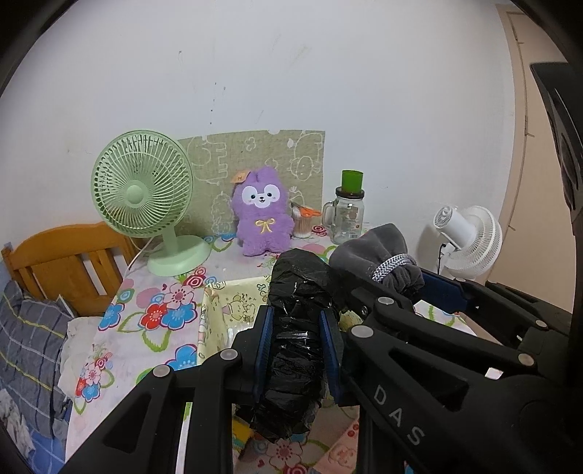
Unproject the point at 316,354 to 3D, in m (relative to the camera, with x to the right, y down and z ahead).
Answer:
(0.010, 0.047, 0.097)

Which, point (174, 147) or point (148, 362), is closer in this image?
point (148, 362)

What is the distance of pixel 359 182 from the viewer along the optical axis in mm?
495

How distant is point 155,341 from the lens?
0.988 feet

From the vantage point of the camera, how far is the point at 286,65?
42.3 centimetres

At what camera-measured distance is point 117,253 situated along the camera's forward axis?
0.561 metres

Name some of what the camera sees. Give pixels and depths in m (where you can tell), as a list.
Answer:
- green cup (352, 181): 0.493 m
- yellow cartoon-print box (233, 303): 0.301 m
- purple plush toy (263, 215): 0.504 m
- wooden bed headboard (62, 263)
- green desk fan (146, 197): 0.320 m
- pouch (375, 252): 0.128 m

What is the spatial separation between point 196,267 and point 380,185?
58.9 centimetres

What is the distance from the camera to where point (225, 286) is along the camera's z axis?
0.940ft

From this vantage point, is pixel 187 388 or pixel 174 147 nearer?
pixel 187 388

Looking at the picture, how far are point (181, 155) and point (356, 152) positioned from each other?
1.567 feet

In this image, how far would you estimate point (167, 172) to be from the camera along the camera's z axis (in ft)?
1.054

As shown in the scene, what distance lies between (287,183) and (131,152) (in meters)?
0.415

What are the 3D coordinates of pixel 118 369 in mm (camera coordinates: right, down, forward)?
(-278, 182, 240)

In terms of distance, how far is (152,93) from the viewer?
0.375 meters

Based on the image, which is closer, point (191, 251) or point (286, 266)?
point (286, 266)

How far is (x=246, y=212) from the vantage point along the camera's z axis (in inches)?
19.99

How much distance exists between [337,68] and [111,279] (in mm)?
952
